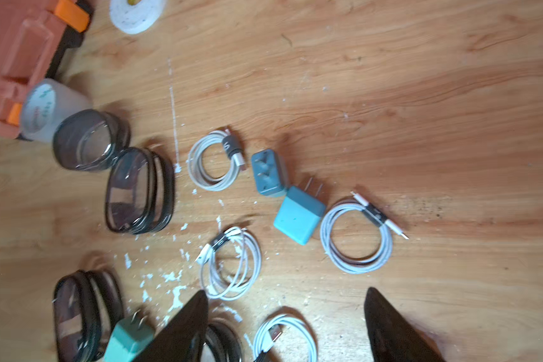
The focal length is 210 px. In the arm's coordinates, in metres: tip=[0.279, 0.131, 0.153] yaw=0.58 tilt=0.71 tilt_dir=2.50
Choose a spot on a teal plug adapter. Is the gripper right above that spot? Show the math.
Teal plug adapter: pixel (302, 210)
Spot straight below the gripper: (325, 256)
Offset right in the image ≈ -0.019 m
Offset up in the image ≈ 0.045 m
Image right, in the arm's axes = (cos(yaw), sin(yaw)) = (cos(0.58), sin(0.58)) = (0.836, 0.548)
Image up, in the arm's axes = (-sin(yaw), cos(yaw)) = (-0.548, 0.836)
Move = offset right × image right + offset up × image up = -0.019 × (0.836, 0.548) + 0.045 × (-0.548, 0.836) = (-0.041, 0.027) m
New position = tip + move = (0.279, 0.131) + (-0.041, 0.027) = (0.238, 0.158) m
Length of the move = √((-0.041)² + 0.027²) = 0.049 m
Lined up (within 0.02 m)? 0.049 ≥ 0.02, so no
